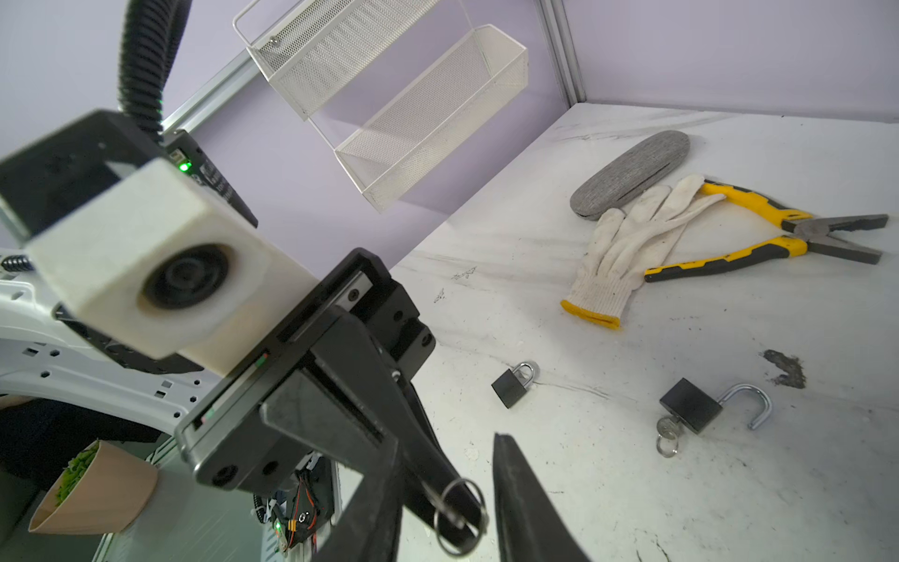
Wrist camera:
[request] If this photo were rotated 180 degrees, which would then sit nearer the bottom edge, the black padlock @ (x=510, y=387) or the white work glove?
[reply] the white work glove
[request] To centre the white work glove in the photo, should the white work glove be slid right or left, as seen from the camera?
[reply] left
